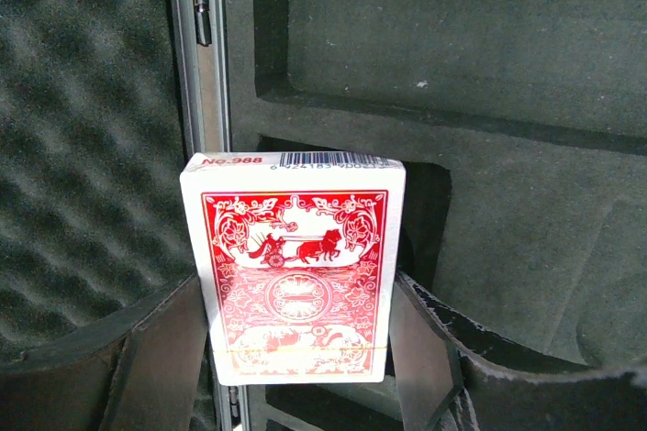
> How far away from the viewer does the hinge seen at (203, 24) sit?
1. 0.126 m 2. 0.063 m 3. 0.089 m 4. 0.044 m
1.
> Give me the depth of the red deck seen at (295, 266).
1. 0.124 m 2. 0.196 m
1.
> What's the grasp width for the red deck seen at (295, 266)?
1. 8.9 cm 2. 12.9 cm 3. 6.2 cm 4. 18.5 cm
3.
